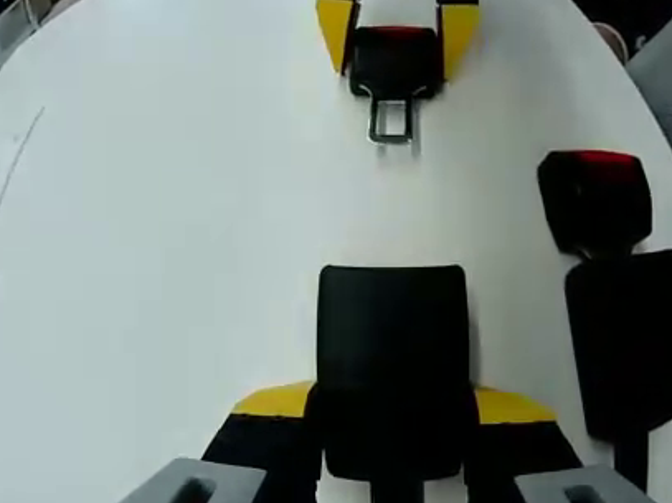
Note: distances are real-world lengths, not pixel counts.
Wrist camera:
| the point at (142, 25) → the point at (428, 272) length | 15.5 inches |
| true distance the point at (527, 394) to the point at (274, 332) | 4.3 inches |
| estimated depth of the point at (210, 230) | 6.7 inches |
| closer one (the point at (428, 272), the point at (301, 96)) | The point at (428, 272) |
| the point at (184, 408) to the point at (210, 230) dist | 3.5 inches |
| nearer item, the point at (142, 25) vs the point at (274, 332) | The point at (274, 332) |
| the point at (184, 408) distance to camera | 5.5 inches |
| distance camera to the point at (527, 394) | 4.8 inches |
